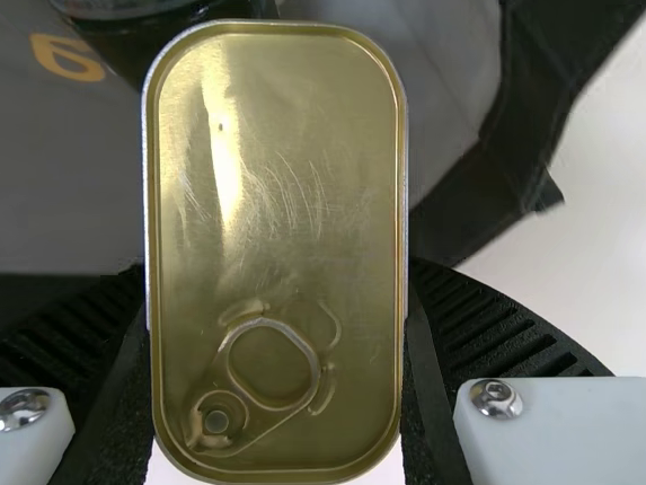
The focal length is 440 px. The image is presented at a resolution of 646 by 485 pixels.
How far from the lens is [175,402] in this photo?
0.088 meters

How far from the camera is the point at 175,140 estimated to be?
8.7 cm

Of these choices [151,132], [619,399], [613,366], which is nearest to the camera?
[619,399]

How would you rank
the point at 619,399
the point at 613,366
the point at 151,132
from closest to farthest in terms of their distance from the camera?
1. the point at 619,399
2. the point at 151,132
3. the point at 613,366

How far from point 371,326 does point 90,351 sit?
53 mm

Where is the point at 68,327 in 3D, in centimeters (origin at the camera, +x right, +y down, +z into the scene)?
(-4.9, 1.6, 8.4)

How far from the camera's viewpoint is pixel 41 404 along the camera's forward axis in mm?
63

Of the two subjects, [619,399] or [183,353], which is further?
[183,353]

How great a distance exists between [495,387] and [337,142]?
53 mm

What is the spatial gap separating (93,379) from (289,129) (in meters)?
0.058

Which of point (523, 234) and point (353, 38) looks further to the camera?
point (523, 234)

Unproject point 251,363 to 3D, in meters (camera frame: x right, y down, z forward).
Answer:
(-0.014, 0.024, 0.089)

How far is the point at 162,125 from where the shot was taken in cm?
8.6

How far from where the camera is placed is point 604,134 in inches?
9.18

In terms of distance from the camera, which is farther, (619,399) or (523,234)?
(523,234)

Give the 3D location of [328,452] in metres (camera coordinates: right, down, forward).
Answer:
(0.001, 0.043, 0.090)

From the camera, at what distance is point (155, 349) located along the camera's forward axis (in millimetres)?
87

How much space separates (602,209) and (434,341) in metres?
0.191

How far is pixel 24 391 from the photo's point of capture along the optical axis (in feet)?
0.214

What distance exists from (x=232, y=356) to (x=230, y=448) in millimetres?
19

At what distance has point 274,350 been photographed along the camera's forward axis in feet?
0.292

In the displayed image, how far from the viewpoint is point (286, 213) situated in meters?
0.089
